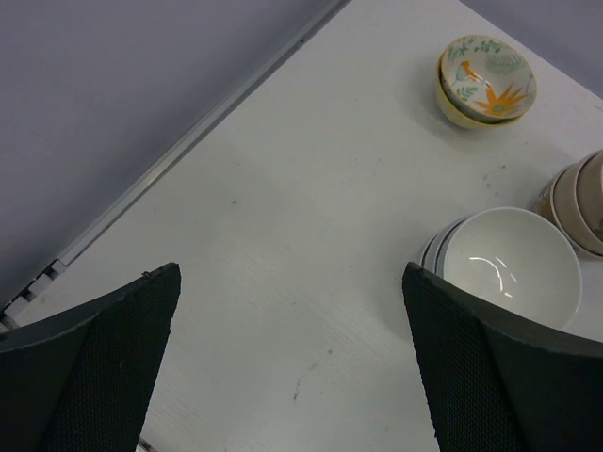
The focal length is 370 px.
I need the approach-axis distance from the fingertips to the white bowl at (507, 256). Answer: around 146 mm
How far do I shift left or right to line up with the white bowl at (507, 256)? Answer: right by 214 mm
